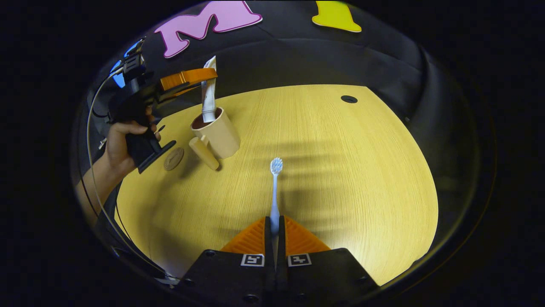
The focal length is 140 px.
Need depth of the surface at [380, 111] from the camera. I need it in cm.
roughly 29.5 centimeters
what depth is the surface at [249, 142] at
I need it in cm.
roughly 30.9 centimeters
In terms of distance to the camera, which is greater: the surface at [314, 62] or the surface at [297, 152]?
the surface at [314, 62]
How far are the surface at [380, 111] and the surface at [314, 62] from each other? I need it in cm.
roughly 27.4 centimeters
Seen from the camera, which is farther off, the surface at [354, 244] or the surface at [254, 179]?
the surface at [254, 179]
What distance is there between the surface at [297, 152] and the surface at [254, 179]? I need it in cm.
roughly 10.0 centimeters
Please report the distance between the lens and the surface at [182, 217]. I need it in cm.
roughly 22.0 centimeters
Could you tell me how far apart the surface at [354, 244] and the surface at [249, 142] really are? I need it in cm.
roughly 31.3 centimeters
